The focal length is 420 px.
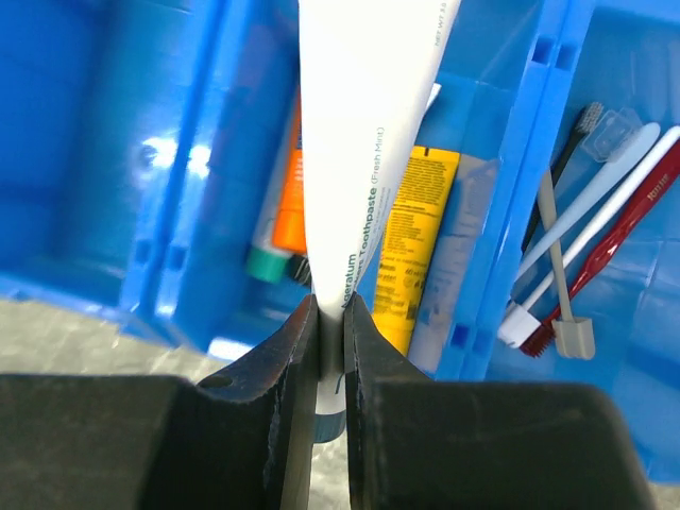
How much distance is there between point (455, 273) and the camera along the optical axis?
0.720 feet

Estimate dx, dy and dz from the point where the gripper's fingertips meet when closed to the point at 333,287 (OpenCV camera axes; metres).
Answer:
(0.001, -0.008, -0.026)

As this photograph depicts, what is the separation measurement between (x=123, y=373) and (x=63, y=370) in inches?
1.98

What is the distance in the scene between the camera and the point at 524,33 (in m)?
0.202

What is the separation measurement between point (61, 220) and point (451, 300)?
295mm

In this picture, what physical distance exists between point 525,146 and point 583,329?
0.148m

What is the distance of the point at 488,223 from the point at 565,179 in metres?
0.137

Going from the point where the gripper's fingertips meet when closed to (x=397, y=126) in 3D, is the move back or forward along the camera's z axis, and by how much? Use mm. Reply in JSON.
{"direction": "back", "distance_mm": 36}

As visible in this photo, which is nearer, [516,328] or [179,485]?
[179,485]

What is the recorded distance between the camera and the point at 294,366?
8.4cm

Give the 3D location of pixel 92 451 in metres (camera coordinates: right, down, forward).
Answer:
(-0.019, 0.015, 0.030)

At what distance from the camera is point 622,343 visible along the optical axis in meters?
0.296

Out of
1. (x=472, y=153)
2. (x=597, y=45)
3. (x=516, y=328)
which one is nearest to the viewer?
(x=597, y=45)

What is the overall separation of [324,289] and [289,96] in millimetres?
195

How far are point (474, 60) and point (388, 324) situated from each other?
0.176 m

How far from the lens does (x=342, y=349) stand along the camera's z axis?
0.094 m

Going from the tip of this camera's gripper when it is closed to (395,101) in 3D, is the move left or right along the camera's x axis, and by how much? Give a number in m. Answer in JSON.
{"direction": "right", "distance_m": 0.018}

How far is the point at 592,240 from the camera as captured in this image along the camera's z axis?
29.0 centimetres

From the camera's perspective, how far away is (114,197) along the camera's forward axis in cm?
31.4

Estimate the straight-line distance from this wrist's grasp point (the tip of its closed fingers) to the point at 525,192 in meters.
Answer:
0.105

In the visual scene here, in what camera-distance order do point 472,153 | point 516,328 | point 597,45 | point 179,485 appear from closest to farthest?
point 179,485, point 597,45, point 472,153, point 516,328

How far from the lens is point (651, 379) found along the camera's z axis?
0.266m

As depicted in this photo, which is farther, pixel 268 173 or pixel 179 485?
pixel 268 173

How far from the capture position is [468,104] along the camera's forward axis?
0.952ft

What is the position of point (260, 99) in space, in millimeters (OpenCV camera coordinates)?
(-49, -87, 237)

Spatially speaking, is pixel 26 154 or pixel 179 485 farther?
pixel 26 154

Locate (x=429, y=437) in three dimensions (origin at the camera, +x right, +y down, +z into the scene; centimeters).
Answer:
(0.6, 1.4, 3.1)
